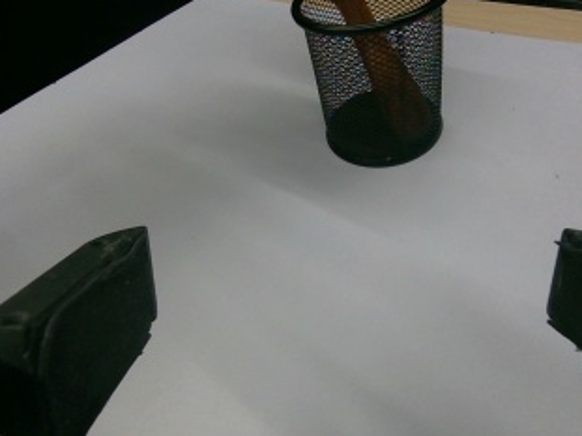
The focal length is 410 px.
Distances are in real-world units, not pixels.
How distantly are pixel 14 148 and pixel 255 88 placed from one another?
24.0 centimetres

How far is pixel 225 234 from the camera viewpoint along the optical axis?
0.861 feet

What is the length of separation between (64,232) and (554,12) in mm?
471

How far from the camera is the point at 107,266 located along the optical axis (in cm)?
7.0

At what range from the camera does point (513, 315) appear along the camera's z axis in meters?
0.184

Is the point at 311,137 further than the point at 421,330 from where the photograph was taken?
Yes

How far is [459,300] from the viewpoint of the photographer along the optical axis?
19.6cm

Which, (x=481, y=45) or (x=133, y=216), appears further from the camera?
(x=481, y=45)

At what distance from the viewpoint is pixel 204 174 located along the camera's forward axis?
12.10 inches

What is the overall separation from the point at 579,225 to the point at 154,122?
0.335m

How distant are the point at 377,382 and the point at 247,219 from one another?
131mm

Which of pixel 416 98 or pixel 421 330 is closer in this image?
pixel 421 330

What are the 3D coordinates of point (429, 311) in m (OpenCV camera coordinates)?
(0.068, 0.046, 0.196)

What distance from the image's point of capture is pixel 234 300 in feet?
0.750

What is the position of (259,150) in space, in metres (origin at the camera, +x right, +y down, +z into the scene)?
(-0.024, -0.051, 0.311)

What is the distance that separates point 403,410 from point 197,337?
0.361ft

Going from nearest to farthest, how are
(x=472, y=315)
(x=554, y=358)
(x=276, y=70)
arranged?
(x=554, y=358) → (x=472, y=315) → (x=276, y=70)

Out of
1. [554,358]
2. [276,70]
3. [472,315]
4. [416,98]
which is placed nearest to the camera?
[554,358]

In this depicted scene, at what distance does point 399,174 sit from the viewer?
26.0cm

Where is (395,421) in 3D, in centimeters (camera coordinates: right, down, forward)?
(4.4, 8.6, 16.9)

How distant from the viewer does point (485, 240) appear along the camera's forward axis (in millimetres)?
213

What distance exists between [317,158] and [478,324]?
0.510 feet

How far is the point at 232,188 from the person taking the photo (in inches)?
11.43
